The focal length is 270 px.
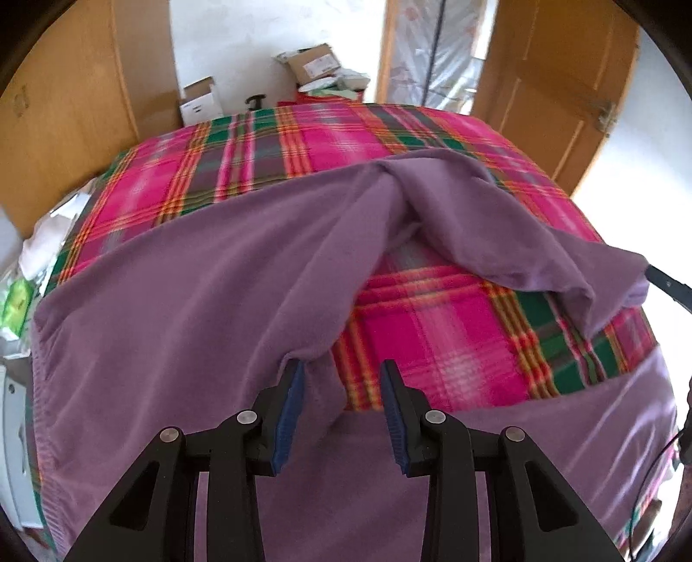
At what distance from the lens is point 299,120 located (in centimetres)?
33.6

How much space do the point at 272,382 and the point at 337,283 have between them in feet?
0.202

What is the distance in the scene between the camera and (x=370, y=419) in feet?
0.434

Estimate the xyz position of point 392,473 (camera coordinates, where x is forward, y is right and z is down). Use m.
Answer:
(0.112, 0.024, 0.089)

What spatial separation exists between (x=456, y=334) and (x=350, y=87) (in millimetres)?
1106

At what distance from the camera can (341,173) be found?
0.724ft

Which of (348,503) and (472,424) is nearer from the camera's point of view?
(348,503)

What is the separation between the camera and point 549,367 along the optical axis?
0.504 feet

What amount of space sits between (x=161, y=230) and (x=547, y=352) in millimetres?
328

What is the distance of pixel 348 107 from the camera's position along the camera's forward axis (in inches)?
15.11

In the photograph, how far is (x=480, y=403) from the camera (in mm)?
141

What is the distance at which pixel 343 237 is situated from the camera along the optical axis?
0.154 m

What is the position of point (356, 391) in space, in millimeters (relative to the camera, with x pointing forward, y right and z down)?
(143, 6, 53)

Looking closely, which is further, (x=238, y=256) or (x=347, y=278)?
(x=238, y=256)

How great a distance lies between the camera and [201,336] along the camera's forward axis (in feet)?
0.459

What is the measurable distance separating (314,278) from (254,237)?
2.77 inches

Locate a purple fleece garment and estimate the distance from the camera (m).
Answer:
(207,303), 0.149 m

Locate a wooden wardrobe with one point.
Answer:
[68,99]

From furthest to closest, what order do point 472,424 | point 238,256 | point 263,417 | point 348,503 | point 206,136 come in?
1. point 206,136
2. point 238,256
3. point 472,424
4. point 348,503
5. point 263,417
